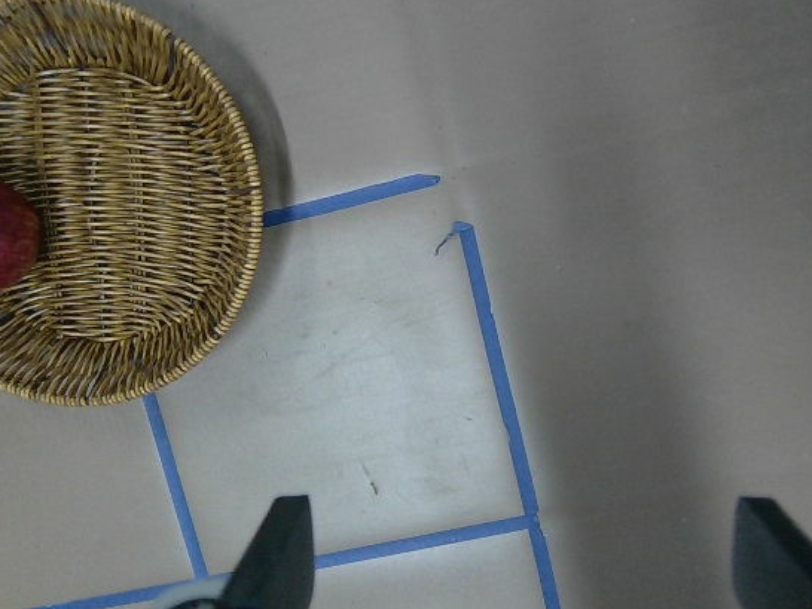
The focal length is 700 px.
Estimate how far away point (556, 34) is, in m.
0.415
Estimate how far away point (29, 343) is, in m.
0.446
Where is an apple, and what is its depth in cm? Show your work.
Location: (6, 226)
Endpoints: (6, 184), (6, 287)
Apparent size = 287 − 184 = 103 px
Actual size ≈ 6.2 cm
Depth = focal length × actual size / apparent size = 700 × 6.2 / 103 = 42.1 cm
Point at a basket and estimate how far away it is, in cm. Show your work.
Location: (101, 118)
Endpoints: (116, 3), (116, 401)
Apparent size = 401 − 3 = 398 px
Actual size ≈ 23.6 cm
Depth = focal length × actual size / apparent size = 700 × 23.6 / 398 = 41.5 cm
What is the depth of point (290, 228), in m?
0.443
